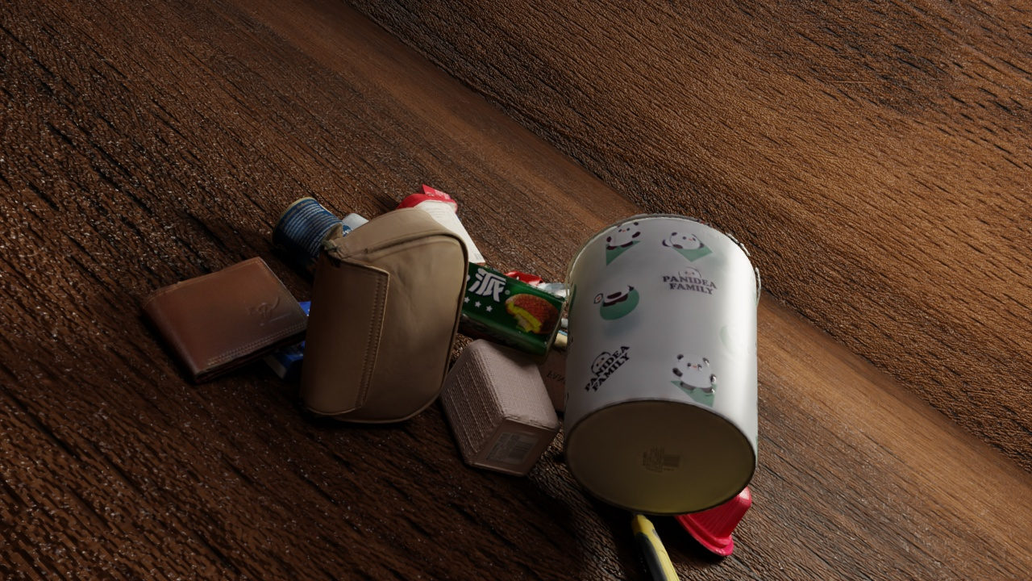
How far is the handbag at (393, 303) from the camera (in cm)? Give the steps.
Edges: (384, 213), (384, 423)
Real size: about 19.5 cm
Apparent size = 423 - 213 = 210 px
Focal length: about 740 px
Distance from the camera = focal length * real size / apparent size = 740 * 19.5 / 210 = 68.7 cm
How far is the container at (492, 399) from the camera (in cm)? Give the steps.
Edges: (499, 345), (500, 472)
Real size: about 13.4 cm
Apparent size = sqrt((500 - 499)^2 + (472 - 345)^2) = 127 px
Distance from the camera = focal length * real size / apparent size = 740 * 13.4 / 127 = 78.1 cm
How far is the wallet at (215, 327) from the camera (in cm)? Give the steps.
Edges: (166, 344), (288, 290)
Real size: about 12.3 cm
Apparent size = sqrt((288 - 166)^2 + (344 - 290)^2) = 133 px
Distance from the camera = focal length * real size / apparent size = 740 * 12.3 / 133 = 68.4 cm
